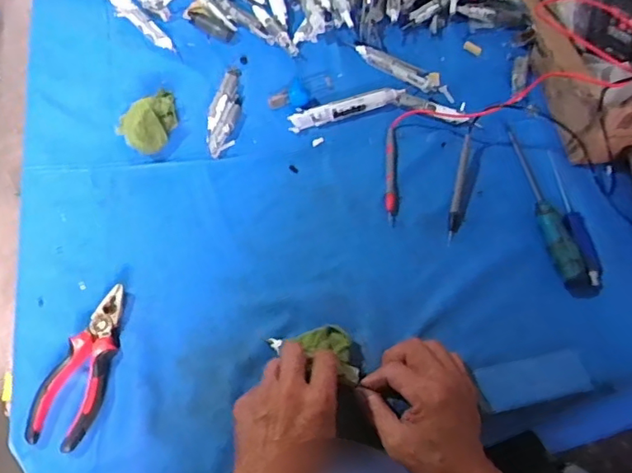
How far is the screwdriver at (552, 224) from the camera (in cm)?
62.5
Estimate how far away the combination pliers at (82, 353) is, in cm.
52.3
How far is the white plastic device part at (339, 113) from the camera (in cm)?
70.2
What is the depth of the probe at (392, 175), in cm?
65.7
